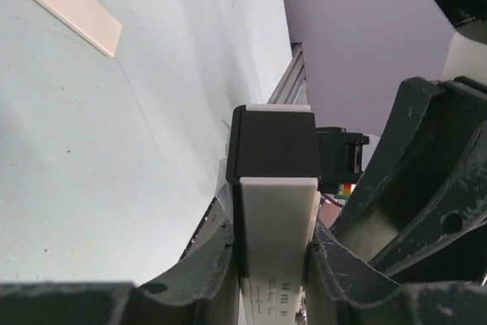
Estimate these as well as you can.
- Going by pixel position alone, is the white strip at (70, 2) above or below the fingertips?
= above
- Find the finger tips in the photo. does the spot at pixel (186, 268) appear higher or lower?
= lower
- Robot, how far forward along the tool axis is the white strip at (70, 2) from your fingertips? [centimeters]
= 14.3
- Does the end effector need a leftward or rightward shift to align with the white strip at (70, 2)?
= left
